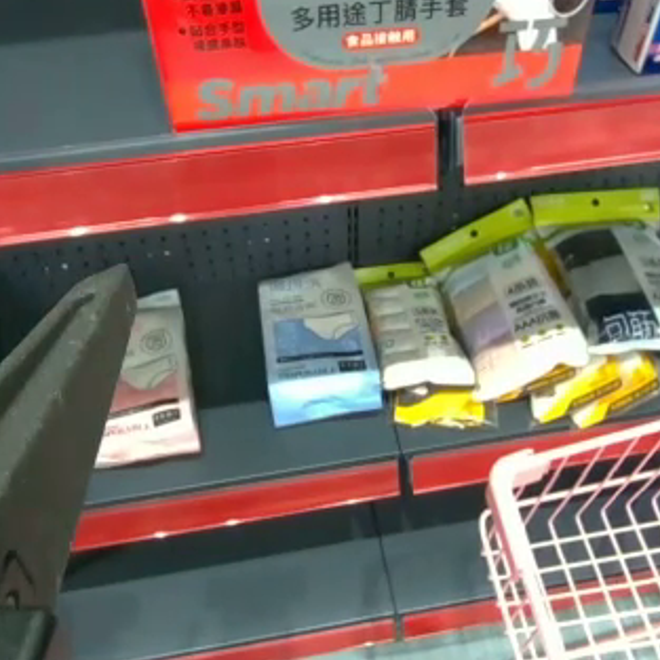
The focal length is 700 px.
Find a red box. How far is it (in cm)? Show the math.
Location: (315, 26)
Edges: (150, 32), (585, 32)
Size in pixels = 585 - 150 = 435 px
Actual size ≈ 22.4 cm
Depth = focal length · actual size / size in pixels = 700 · 22.4 / 435 = 36.0 cm
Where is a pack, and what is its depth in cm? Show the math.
Location: (325, 384)
Edges: (265, 354), (367, 335)
Size in pixels = √((367 - 265)² + (354 - 335)²) = 104 px
Actual size ≈ 11.1 cm
Depth = focal length · actual size / size in pixels = 700 · 11.1 / 104 = 74.7 cm
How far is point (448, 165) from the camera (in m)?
0.408
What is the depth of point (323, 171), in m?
0.392
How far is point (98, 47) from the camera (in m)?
0.456
